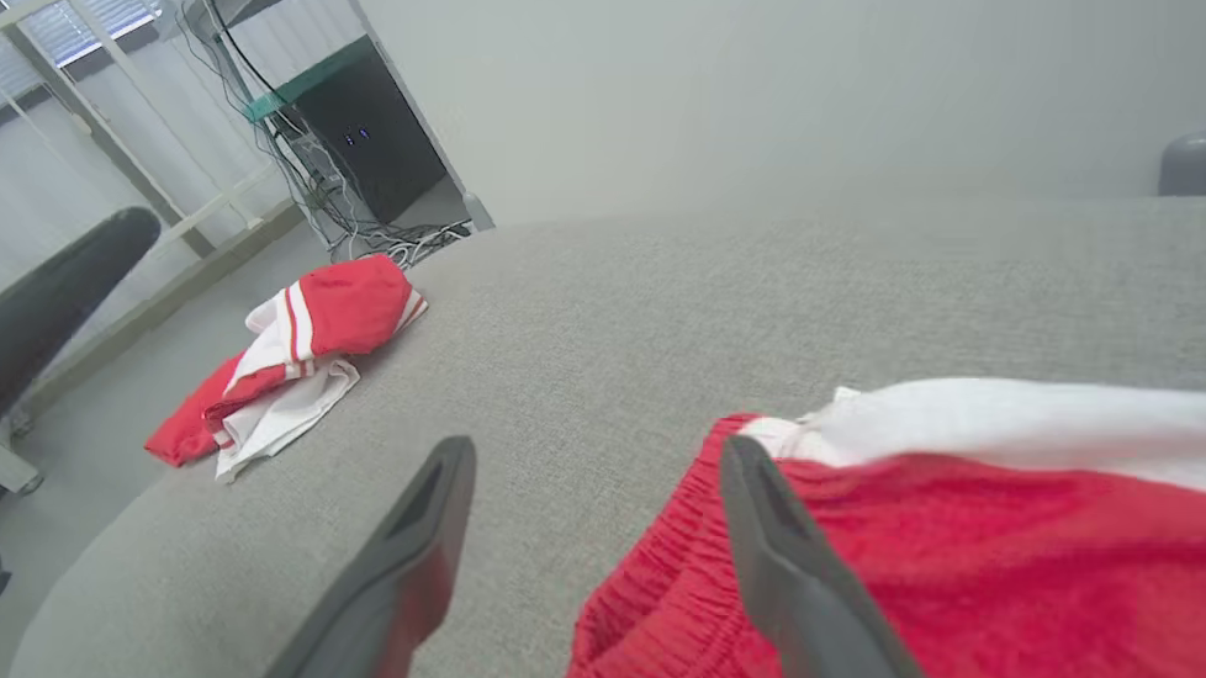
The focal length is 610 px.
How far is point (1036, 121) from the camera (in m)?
0.498
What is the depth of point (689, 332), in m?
0.274
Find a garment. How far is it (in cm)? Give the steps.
Pixel: (352, 303)
Edge pixels: (191, 459), (390, 260)
Apparent size = sqrt((390 - 191)^2 + (459 - 260)^2) = 281 px
Physical size ≈ 19.8 cm
Depth = focal length * physical size / apparent size = 610 * 19.8 / 281 = 43.0 cm
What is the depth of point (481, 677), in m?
0.190
